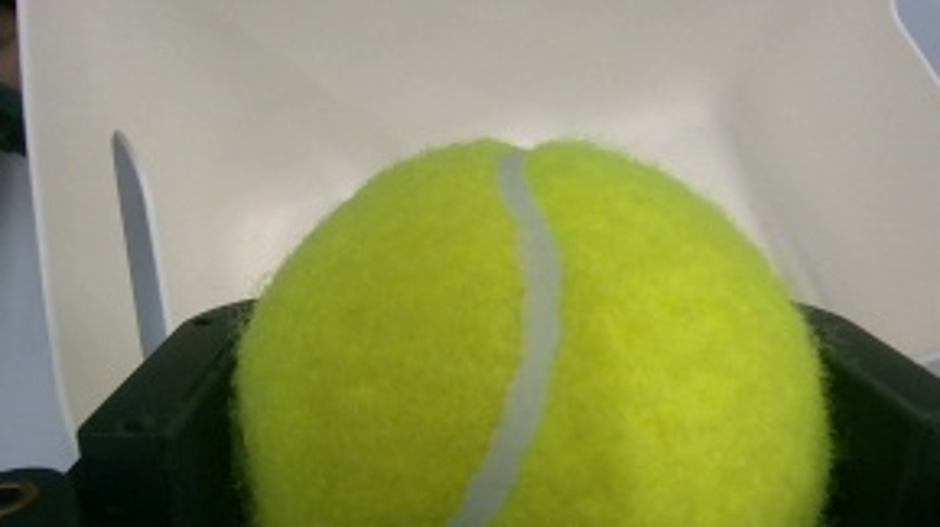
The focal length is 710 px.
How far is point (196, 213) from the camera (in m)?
0.25
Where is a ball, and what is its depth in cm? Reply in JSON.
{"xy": [531, 411], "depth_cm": 6.2}
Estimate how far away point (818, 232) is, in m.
0.29
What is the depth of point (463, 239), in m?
0.07
